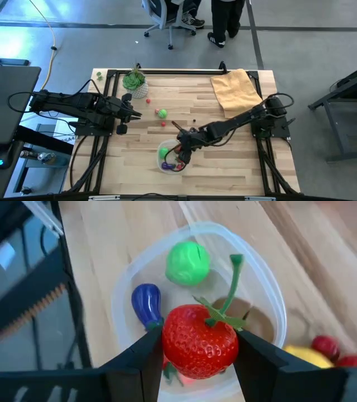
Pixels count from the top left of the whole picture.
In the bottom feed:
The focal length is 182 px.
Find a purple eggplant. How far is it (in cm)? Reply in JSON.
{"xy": [146, 301], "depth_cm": 21.4}
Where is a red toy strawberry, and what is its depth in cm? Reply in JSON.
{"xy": [199, 337], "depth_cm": 8.0}
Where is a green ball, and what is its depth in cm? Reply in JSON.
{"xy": [188, 262], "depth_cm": 19.1}
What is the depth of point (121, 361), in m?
0.06
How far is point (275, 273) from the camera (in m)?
0.20
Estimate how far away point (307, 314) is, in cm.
18.2
